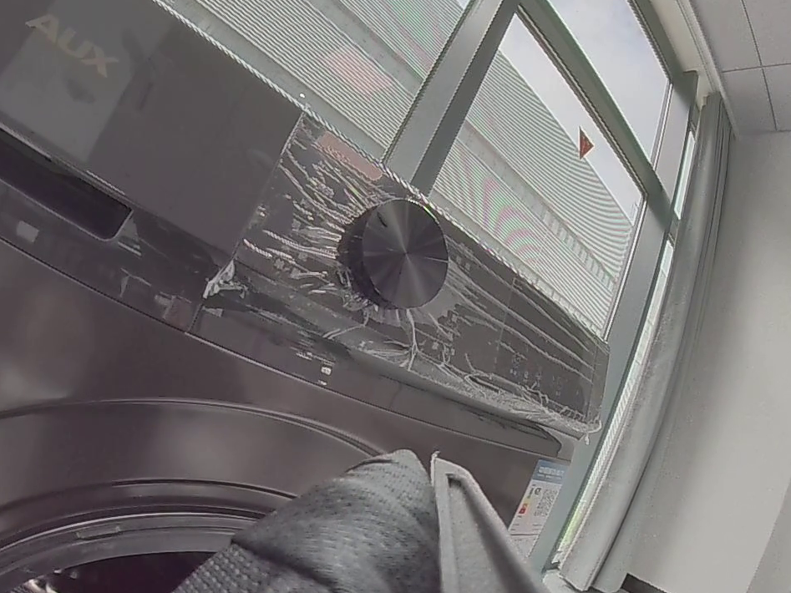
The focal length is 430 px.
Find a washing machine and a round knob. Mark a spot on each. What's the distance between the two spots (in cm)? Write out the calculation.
Washing machine: pixel (70, 298), depth ≈ 14.8 cm
Round knob: pixel (392, 245), depth ≈ 22.3 cm
Gap across the image ≈ 13.1 cm
Depth gap = 22.3 - 14.8 = 7.5 cm
Straight-line distance = √(gap across the image² + depth gap²) = √(13.1² + 7.5²) = 15.1 cm
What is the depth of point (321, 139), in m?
0.216
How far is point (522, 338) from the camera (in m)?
0.309
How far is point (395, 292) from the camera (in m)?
0.221
